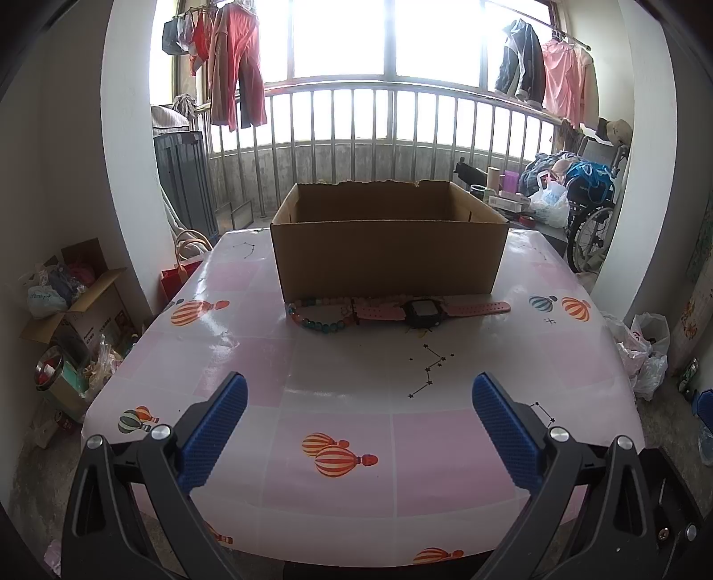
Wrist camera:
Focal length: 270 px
How far is the cardboard box located at (387, 254) from where the picture was taken?
A: 19.4 inches
B: 32.9 inches
C: 11.4 inches
D: 6.8 inches
Answer:
C: 11.4 inches
Find the depth of the spot at pixel (294, 207).
A: 7.5 inches
B: 3.7 inches
C: 31.2 inches
D: 15.3 inches
Answer:
D: 15.3 inches
I'm trying to figure out if the spot at pixel (495, 166) or the spot at pixel (203, 320) is closer to the camera. Which?
A: the spot at pixel (203, 320)
B: the spot at pixel (495, 166)
Answer:
A: the spot at pixel (203, 320)
Am I right that the spot at pixel (209, 335) is closer to the camera than the spot at pixel (520, 422), or not?
A: Yes
B: No
Answer:
B: No
I'd like the distance from the camera to the spot at pixel (291, 425).
A: 5.1 inches
B: 7.8 inches
C: 3.3 inches
D: 12.0 inches
Answer:
B: 7.8 inches
